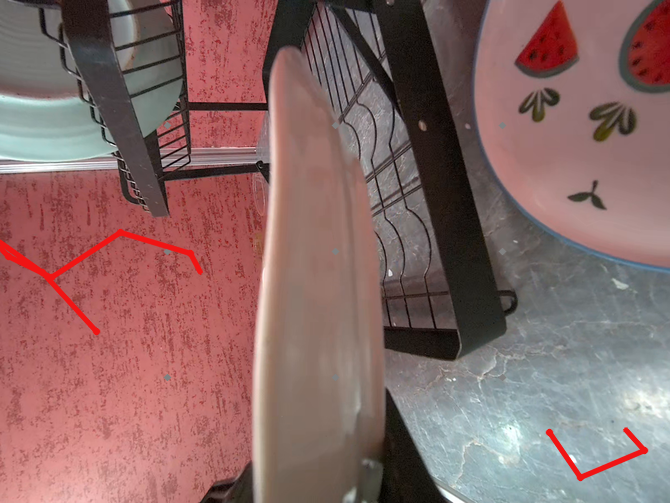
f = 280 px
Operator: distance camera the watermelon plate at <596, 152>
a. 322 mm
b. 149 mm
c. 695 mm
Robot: b. 149 mm
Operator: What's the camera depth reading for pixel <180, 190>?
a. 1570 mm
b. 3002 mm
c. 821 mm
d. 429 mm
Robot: c. 821 mm
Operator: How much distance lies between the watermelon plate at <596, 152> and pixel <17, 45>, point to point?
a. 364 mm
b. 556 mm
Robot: a. 364 mm
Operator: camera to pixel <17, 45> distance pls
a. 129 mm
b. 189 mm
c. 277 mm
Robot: b. 189 mm
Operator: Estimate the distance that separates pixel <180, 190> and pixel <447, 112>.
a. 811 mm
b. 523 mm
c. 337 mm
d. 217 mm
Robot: a. 811 mm
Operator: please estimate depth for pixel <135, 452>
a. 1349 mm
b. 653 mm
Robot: b. 653 mm
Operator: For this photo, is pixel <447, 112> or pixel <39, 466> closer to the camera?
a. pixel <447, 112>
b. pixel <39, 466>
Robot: a. pixel <447, 112>
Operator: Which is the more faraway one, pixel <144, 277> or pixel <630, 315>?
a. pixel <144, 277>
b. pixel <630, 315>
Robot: a. pixel <144, 277>
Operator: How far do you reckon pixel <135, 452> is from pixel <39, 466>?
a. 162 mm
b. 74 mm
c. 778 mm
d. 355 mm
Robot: a. 162 mm
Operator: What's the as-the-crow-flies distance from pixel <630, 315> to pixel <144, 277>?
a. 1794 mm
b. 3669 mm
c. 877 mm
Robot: c. 877 mm
